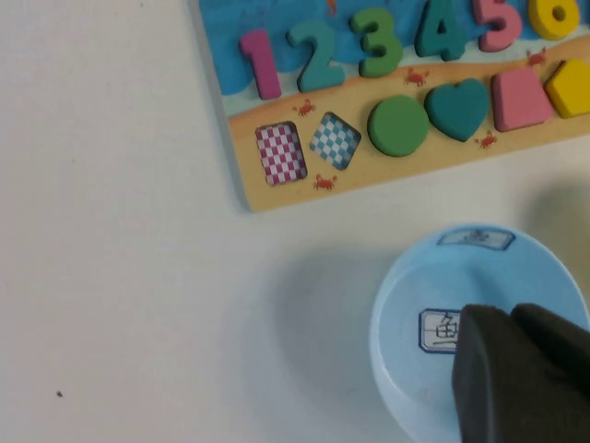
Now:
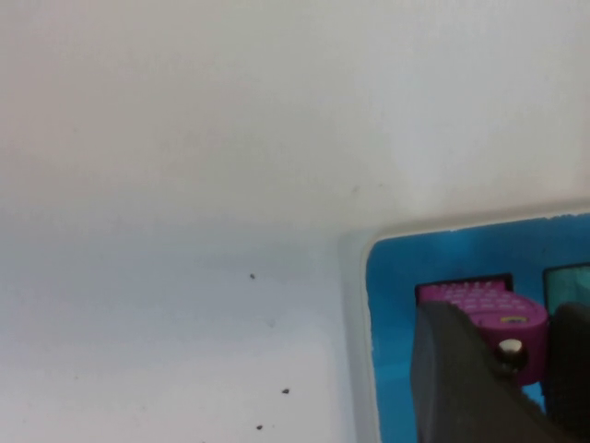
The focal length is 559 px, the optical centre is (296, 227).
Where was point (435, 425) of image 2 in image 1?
on the gripper
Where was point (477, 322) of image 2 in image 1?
on the gripper
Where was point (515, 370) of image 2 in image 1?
on the gripper
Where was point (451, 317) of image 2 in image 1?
on the gripper
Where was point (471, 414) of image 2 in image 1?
on the gripper
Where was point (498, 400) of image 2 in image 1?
on the gripper
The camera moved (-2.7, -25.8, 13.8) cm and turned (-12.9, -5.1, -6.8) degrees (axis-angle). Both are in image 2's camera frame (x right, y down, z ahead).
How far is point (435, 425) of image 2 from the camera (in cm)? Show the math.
In image 1: it moves with the camera, so can't triangulate
Depth by eye ≈ 6.7 cm
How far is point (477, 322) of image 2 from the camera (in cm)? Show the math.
In image 1: it moves with the camera, so can't triangulate
Depth by eye ≈ 11.1 cm
